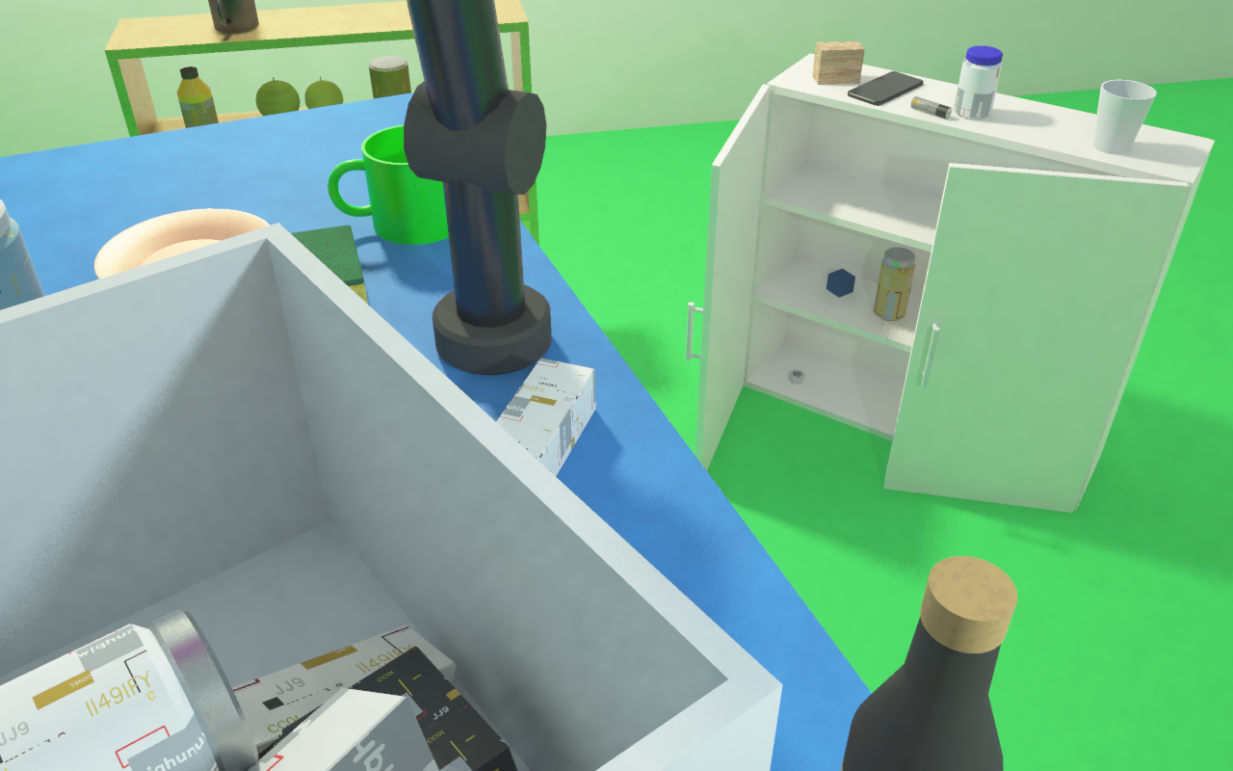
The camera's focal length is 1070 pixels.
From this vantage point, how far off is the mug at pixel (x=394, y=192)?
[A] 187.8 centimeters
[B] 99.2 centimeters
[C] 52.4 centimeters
B

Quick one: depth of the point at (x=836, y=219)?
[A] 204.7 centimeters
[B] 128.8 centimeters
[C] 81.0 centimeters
A

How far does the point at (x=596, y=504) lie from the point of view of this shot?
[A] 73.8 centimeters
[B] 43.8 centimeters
A

